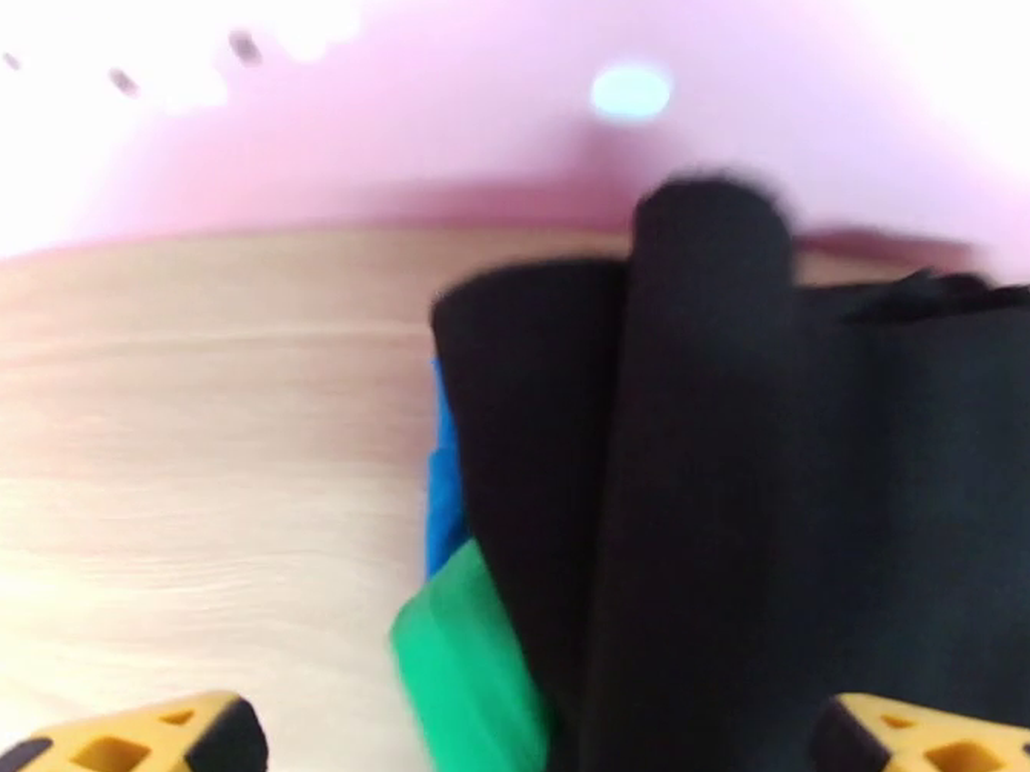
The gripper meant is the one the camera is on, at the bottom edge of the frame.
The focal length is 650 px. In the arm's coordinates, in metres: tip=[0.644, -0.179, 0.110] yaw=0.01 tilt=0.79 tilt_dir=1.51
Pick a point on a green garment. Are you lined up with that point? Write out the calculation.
Green garment: pixel (468, 683)
Going straight down, the gripper lands at: (529, 713)
Offset right in the picture ~ -0.012 m
Offset up in the picture ~ 0.006 m
Picture right, in the arm's axes = (cos(yaw), sin(yaw)) = (cos(0.01), sin(0.01)) = (1.000, 0.010)
Picture up, in the arm's axes = (-sin(yaw), cos(yaw)) = (-0.010, 1.000)
Move = offset right * picture right + offset up * picture up = -0.012 * (1.000, 0.010) + 0.006 * (-0.010, 1.000) = (-0.012, 0.006) m
Goal = tip + move = (0.644, -0.179) + (-0.012, 0.006) = (0.632, -0.173) m
Distance to move = sqrt((-0.012)**2 + 0.006**2) = 0.013 m
Lined up (within 0.02 m)? 0.013 < 0.02, so yes
